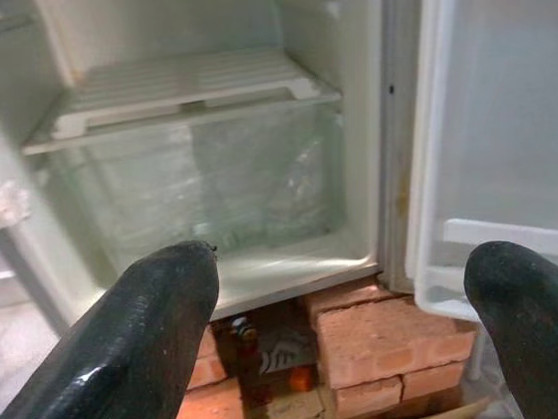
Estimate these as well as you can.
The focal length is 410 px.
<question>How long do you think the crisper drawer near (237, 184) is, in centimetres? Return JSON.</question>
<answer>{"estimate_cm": 34.6}</answer>
